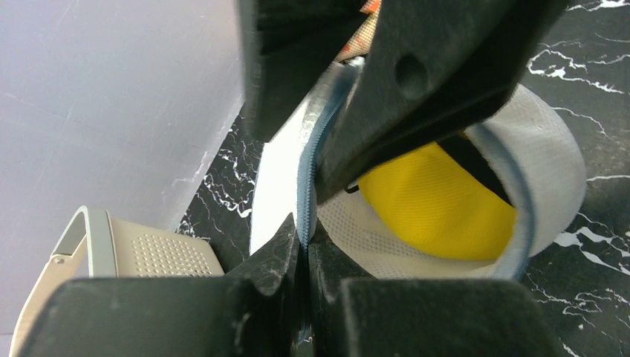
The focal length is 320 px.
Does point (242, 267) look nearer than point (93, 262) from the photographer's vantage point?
Yes

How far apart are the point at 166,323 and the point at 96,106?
1.945 feet

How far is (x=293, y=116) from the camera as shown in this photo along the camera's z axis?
0.464 ft

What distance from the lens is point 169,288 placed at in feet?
0.110

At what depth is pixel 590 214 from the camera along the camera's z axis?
233mm

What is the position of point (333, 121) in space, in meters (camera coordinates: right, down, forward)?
(0.009, -0.021, 0.112)

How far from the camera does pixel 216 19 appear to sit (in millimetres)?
550

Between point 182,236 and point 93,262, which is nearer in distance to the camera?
point 93,262

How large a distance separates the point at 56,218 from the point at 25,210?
0.138 feet

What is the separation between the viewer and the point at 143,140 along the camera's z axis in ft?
1.866

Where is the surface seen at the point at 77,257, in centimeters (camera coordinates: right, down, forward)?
(-34.3, 11.2, 46.9)

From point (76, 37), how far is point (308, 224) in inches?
20.99

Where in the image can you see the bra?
(438, 204)

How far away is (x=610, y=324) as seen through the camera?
0.211 m

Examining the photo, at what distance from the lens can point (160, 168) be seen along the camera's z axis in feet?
1.983

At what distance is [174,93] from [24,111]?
21.1 cm

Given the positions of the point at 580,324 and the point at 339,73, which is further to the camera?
the point at 580,324

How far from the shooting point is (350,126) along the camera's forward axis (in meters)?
0.089
